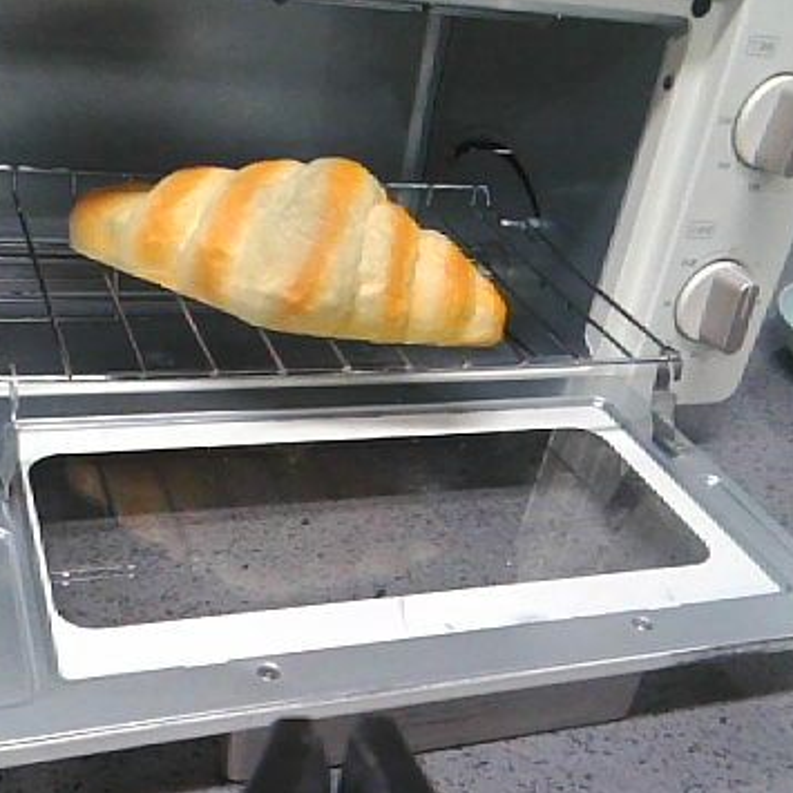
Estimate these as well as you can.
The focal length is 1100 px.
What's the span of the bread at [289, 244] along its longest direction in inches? 5.4 in
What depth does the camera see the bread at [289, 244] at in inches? 13.7 in
